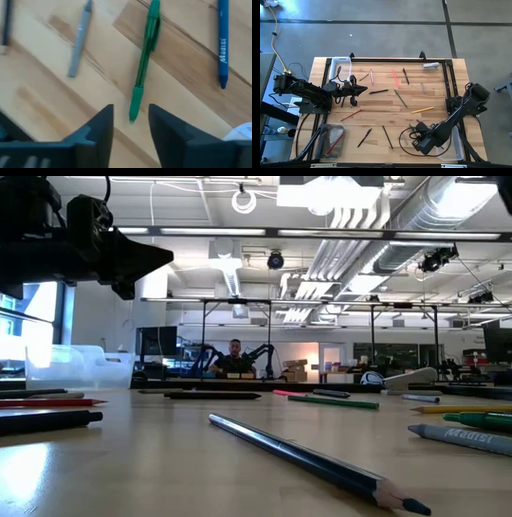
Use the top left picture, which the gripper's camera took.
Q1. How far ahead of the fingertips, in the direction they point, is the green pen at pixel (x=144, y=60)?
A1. Around 62 mm.

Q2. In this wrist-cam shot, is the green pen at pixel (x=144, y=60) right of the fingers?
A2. Yes.

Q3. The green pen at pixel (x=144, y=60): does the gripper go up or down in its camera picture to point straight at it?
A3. Up.

